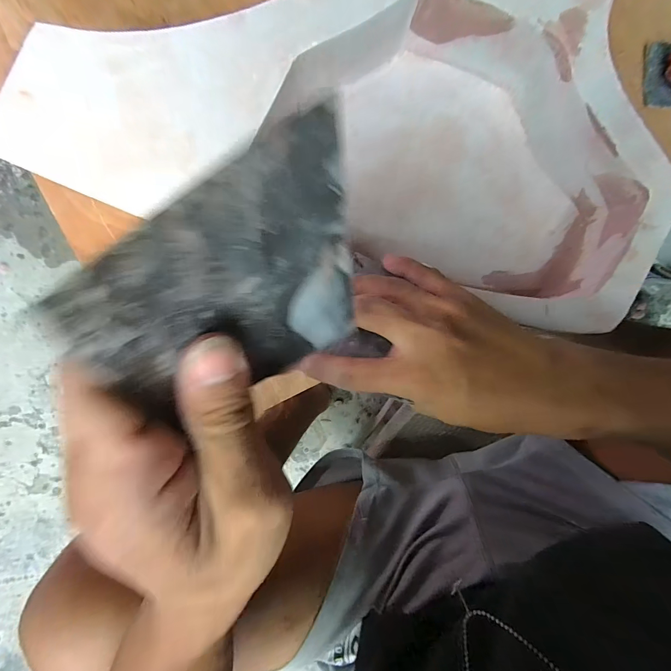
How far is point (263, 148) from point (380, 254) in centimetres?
29.2

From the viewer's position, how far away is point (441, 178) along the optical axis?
0.37 metres

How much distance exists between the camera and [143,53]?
11.06 inches

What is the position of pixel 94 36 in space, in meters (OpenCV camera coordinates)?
(-0.191, -0.238, 0.280)

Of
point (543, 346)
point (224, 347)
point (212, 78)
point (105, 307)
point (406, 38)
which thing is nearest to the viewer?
point (105, 307)

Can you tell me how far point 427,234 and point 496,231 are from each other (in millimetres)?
75

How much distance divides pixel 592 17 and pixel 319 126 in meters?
0.34

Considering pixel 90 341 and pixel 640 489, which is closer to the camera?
pixel 90 341

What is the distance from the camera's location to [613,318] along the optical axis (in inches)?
11.89

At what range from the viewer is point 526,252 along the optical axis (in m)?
0.38

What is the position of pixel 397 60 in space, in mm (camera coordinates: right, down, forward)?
(64, -283, 363)

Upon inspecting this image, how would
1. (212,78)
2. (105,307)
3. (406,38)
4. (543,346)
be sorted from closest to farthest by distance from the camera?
(105,307) < (543,346) < (212,78) < (406,38)

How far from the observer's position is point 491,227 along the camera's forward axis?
0.38 m

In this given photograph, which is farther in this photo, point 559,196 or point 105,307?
point 559,196

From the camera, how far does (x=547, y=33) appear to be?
29.0cm

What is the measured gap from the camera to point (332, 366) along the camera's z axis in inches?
8.93

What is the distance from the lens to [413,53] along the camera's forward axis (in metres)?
0.36

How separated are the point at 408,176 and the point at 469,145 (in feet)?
0.23

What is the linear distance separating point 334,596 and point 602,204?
470 mm

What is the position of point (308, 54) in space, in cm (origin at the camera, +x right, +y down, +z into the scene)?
(-2.2, -23.4, 29.3)

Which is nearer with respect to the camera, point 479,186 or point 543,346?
point 543,346

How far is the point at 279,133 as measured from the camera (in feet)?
0.33
